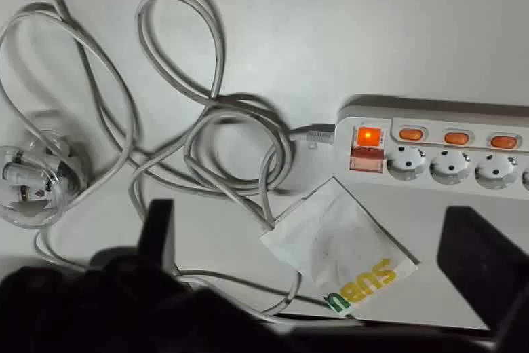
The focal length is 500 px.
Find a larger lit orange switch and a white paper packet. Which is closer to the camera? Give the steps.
Larger lit orange switch: at (368, 135), depth ≈ 51.4 cm
White paper packet: at (336, 243), depth ≈ 61.2 cm
Compare the depths: 51.4 < 61.2
Answer: larger lit orange switch
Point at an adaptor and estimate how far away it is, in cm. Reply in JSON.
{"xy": [485, 190], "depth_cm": 50.5}
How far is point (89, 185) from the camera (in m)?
0.69
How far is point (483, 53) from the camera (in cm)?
48.8
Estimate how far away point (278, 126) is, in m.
0.58
